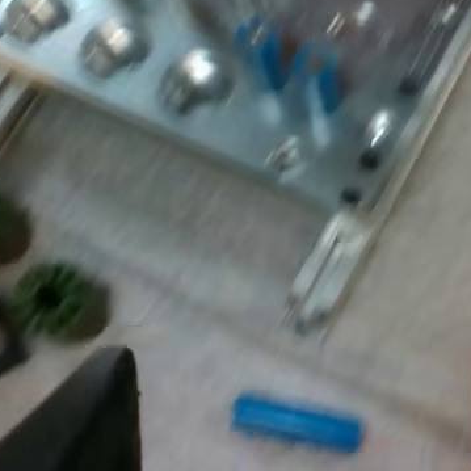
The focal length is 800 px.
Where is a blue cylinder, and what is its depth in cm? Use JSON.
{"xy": [263, 415], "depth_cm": 40.5}
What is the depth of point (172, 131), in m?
0.42
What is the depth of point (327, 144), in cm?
40.3
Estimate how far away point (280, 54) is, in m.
0.42
